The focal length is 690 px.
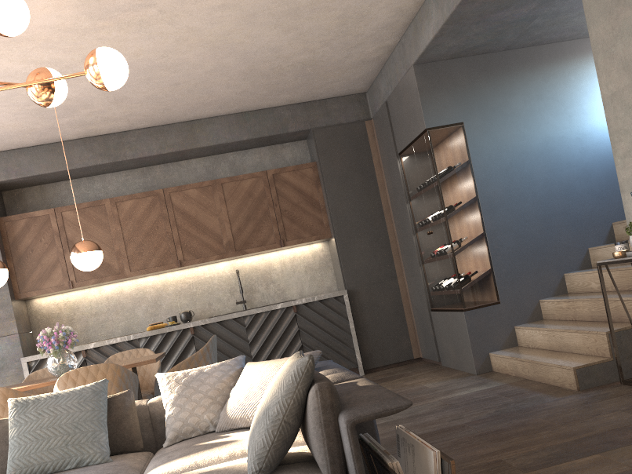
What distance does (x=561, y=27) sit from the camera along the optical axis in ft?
19.4

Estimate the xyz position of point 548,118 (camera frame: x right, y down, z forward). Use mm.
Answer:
(2089, -1056, 6244)

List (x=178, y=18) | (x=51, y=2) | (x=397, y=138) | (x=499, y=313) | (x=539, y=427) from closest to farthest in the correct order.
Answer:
(x=539, y=427) < (x=51, y=2) < (x=178, y=18) < (x=499, y=313) < (x=397, y=138)

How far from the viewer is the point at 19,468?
342cm

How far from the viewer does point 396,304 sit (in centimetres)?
762

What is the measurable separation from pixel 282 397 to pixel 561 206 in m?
4.42

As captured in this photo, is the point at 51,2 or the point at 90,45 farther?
the point at 90,45

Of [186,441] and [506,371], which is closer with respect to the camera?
[186,441]

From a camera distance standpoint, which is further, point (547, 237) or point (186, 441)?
point (547, 237)

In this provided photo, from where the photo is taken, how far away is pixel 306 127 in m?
7.72

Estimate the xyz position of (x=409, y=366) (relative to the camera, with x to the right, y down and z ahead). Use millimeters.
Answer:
(1017, 1398, 7395)

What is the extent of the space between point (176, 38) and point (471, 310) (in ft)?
10.7

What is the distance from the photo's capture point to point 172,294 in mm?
7834

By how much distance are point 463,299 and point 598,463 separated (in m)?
3.05

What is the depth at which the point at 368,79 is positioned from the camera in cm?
739

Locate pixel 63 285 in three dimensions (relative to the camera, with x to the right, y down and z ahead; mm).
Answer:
(-2640, 512, 7369)

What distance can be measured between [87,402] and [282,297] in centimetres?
443

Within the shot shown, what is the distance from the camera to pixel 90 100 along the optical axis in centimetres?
633

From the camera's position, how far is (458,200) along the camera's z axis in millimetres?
6064

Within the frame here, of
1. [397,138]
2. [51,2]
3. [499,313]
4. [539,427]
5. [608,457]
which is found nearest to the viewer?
[608,457]

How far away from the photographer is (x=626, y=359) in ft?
14.9

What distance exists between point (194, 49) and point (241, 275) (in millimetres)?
2995

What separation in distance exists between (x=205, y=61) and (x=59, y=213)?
262 cm
